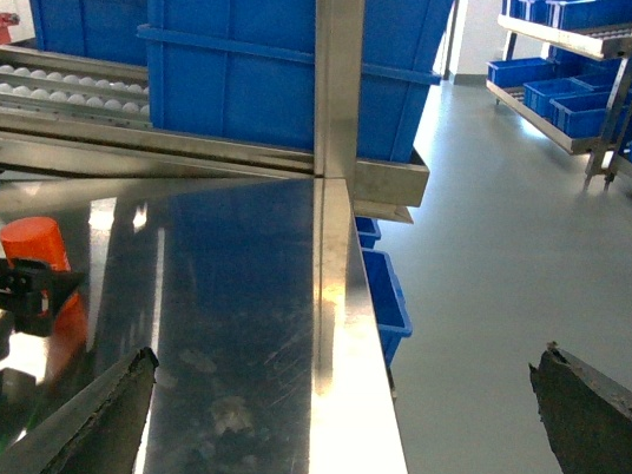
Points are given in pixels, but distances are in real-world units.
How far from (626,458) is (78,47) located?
138.9 cm

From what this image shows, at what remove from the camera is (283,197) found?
69.3cm

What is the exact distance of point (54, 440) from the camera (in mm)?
71

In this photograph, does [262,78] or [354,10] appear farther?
[262,78]

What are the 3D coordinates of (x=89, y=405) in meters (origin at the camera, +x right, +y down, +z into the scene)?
(-0.039, 0.029, 0.080)

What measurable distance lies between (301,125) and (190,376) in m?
0.534

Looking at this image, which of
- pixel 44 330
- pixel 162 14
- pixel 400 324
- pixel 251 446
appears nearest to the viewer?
pixel 251 446

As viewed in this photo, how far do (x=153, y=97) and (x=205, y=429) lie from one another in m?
0.624

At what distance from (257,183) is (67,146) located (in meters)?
0.308

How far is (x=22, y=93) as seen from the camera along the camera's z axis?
94.6 centimetres

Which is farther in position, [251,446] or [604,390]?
[251,446]

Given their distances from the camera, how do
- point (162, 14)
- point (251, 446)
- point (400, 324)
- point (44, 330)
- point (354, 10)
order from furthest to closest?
point (400, 324)
point (162, 14)
point (354, 10)
point (44, 330)
point (251, 446)

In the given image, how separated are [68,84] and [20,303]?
0.864m

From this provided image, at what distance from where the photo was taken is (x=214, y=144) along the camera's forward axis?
0.777 meters

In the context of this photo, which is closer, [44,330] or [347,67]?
[44,330]

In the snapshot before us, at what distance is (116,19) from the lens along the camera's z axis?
3.811ft

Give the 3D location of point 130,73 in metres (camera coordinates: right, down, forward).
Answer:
(-0.455, -0.400, 1.156)

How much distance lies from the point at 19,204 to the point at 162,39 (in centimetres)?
32.7

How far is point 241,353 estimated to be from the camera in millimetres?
401

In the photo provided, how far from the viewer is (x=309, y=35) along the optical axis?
739 mm

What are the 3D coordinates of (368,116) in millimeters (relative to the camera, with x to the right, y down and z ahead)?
(86, -200, 795)

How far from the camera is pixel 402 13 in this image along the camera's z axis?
0.723 meters

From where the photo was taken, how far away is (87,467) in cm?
7.6
